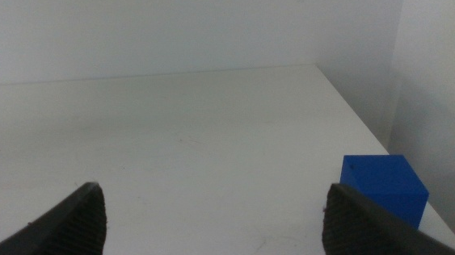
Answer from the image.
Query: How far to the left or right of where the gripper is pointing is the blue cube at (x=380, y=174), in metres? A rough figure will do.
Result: 0.14 m right
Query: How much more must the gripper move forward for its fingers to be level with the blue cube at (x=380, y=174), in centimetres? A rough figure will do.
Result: 16 cm
